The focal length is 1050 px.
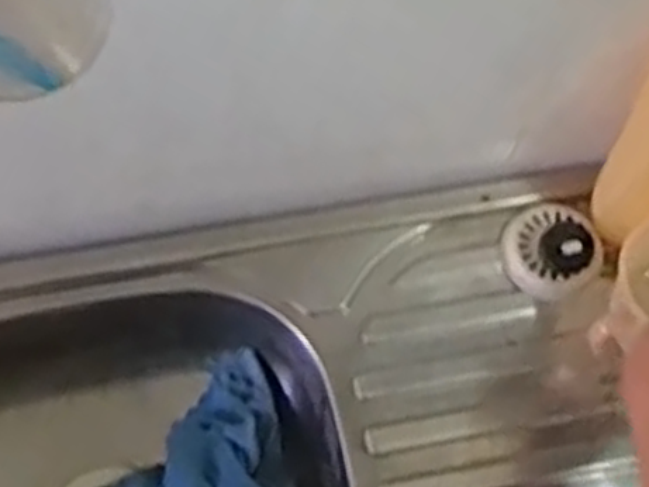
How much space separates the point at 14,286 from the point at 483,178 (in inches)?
14.05

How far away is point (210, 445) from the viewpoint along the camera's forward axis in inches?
31.00

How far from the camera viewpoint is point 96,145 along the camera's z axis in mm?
658

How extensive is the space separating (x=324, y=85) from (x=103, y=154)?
0.146 meters

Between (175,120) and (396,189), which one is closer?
(175,120)

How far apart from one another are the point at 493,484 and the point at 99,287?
31.4 centimetres

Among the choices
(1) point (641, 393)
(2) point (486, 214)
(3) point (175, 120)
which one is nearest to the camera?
(1) point (641, 393)

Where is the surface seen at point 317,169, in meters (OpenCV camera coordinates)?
(-0.005, -0.053, 0.756)

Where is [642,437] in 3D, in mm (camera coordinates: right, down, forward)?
(171, 104, 567)

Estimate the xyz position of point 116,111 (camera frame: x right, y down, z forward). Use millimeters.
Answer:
(-126, -80, 635)

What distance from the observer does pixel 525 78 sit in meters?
0.682

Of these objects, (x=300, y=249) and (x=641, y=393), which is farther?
(x=300, y=249)

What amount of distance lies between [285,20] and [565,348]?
1.126 feet

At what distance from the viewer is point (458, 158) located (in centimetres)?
77.1

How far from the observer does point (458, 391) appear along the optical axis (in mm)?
746

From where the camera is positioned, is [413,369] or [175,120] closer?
[175,120]

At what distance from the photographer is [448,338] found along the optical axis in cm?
75.9

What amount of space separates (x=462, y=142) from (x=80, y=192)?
0.270m

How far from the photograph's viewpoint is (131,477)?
79.6 centimetres

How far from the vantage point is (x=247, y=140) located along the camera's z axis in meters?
0.695

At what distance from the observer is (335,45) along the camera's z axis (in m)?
0.618

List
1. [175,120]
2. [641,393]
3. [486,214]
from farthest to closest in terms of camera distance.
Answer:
[486,214] → [175,120] → [641,393]

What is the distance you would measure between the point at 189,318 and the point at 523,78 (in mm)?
323
